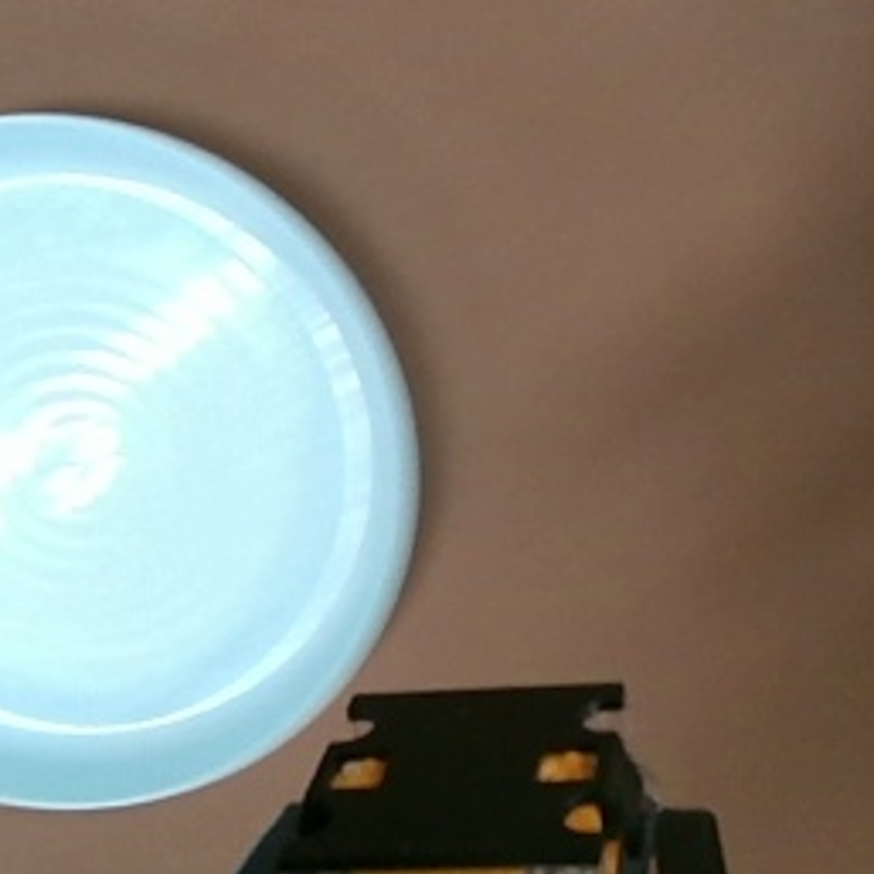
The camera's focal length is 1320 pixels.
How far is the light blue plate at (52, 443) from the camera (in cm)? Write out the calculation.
Physical span ≈ 18.4 cm
Edges: (52, 117), (52, 807)
Span in pixels = 807 − 117 = 690 px
Distance from the camera = focal length × physical span ÷ span in pixels = 1320 × 18.4 ÷ 690 = 35.2 cm
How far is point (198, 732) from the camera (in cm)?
36.1
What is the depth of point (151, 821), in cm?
37.6
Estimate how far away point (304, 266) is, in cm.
34.1
